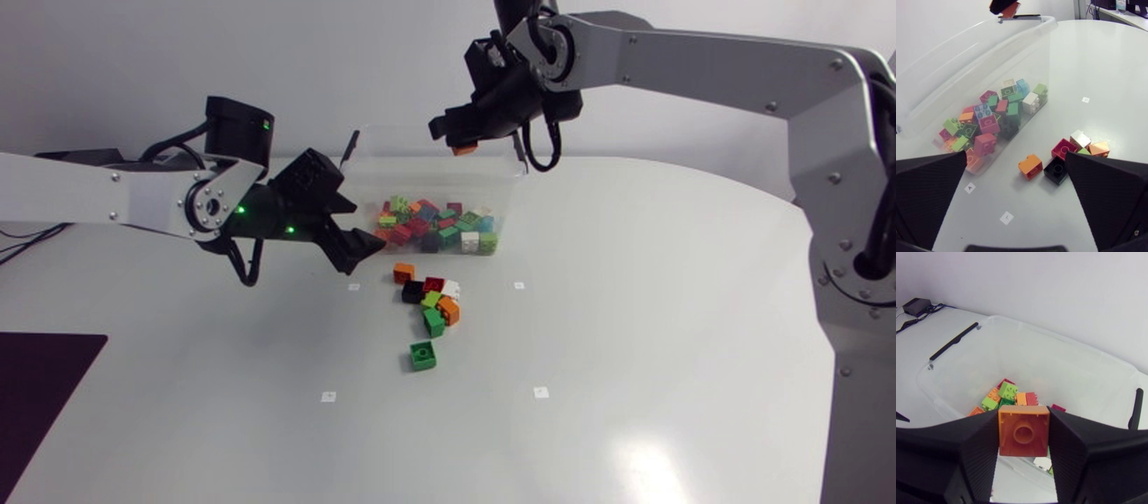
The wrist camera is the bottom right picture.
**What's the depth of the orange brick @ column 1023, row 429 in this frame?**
3.7in

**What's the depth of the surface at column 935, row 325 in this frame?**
24.3in

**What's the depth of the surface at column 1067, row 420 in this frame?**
2.8in

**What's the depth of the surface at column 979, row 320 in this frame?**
23.7in

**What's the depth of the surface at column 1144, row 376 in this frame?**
15.3in

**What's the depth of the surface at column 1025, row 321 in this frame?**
21.8in

